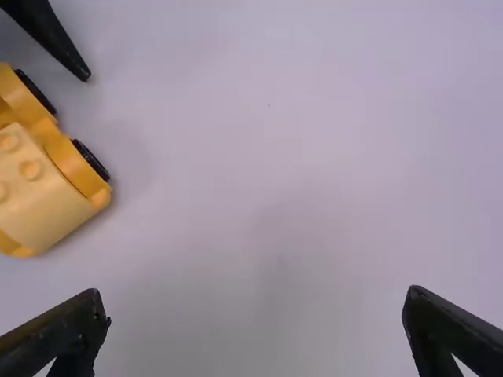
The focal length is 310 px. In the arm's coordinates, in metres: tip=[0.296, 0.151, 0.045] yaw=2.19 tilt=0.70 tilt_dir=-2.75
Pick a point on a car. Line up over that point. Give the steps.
Car: at (39, 184)
Going straight down, the gripper lands at: (227, 286)
Offset right in the image ≈ -0.086 m
Offset up in the image ≈ 0.047 m
Image right, in the arm's axes = (cos(yaw), sin(yaw)) = (cos(2.19), sin(2.19)) = (-0.580, 0.814)
Image up, in the arm's axes = (-sin(yaw), cos(yaw)) = (-0.814, -0.580)
Move = offset right · image right + offset up · image up = -0.086 · (-0.580, 0.814) + 0.047 · (-0.814, -0.580) = (0.012, -0.097) m
Goal = tip + move = (0.296, 0.151) + (0.012, -0.097) = (0.308, 0.054) m
Distance to move = √(0.012² + (-0.097)²) = 0.098 m
Lined up already (within 0.02 m)? 0.098 ≥ 0.02, so no
